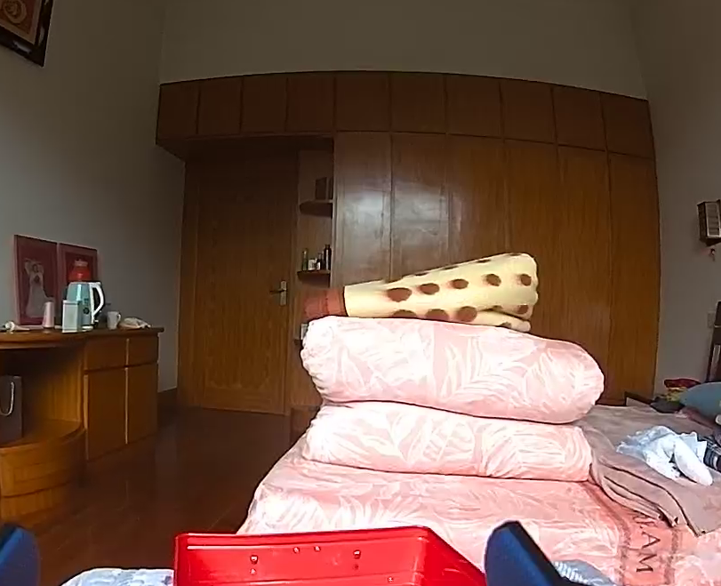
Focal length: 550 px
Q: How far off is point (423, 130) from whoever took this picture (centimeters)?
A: ~371.4cm
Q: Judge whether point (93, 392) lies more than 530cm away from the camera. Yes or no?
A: no
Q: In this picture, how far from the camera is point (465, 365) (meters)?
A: ~1.094m
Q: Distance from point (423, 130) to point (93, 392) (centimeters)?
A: ~272.4cm
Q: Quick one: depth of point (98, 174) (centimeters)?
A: ~305.7cm
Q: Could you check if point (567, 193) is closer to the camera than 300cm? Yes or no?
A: no
